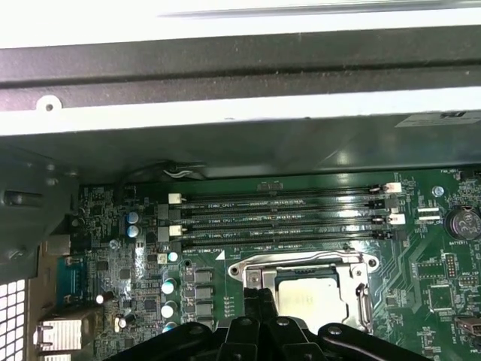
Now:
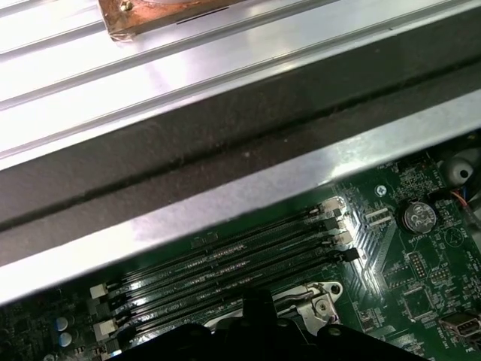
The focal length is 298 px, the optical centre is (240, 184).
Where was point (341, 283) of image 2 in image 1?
[378, 259]
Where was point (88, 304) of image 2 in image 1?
[155, 210]
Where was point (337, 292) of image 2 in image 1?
[373, 265]
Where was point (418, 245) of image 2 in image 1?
[456, 249]
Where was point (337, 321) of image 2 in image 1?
[367, 289]
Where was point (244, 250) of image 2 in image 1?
[302, 205]
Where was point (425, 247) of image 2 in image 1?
[462, 253]
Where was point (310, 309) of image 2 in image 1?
[347, 271]
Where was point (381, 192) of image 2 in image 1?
[438, 193]
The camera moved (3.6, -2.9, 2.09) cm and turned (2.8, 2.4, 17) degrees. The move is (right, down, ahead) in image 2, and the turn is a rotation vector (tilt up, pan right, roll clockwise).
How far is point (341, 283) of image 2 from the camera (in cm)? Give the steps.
In image 1: (378, 259)
Lens distortion: small
Corrected for the turn = (378, 259) rotated by (-2.8, -2.4, -17) degrees = (382, 231)
Disparity in y = 231 - 283 = -52 px
Pixels from centre = 231 - 184 = 47 px
Depth = (focal length · move down - pixels from centre · move ahead) / disparity = (298 · (-2.9) - 47 · 2.09) / (-52) = (-864.2 - 98.23) / (-52) = -962.43 / (-52) = 18.5 cm
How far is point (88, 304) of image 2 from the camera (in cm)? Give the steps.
In image 1: (155, 210)
Lens distortion: small
Corrected for the turn = (155, 210) rotated by (-2.8, -2.4, -17) degrees = (155, 251)
Disparity in x = 155 - 88 = 67 px
Pixels from centre = 155 - 240 = -85 px
Depth = (focal length · move right - pixels from centre · move ahead) / disparity = (298 · 3.6 - (-85) · 2.09) / 67 = (1072.8 - (-177.65)) / 67 = 1250.45 / 67 = 18.7 cm
